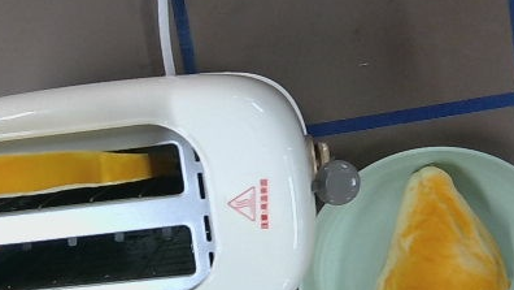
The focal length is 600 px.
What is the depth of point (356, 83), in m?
0.443
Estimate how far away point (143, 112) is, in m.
0.290
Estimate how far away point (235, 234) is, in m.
0.298
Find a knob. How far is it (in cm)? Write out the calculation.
Position in the image: (338, 181)
Edges: (336, 160), (336, 204)
Span in the image = 204 - 160 = 44 px
Real span ≈ 2.4 cm
Distance from the camera = focal length * real span / span in the image = 600 * 2.4 / 44 = 32.7 cm
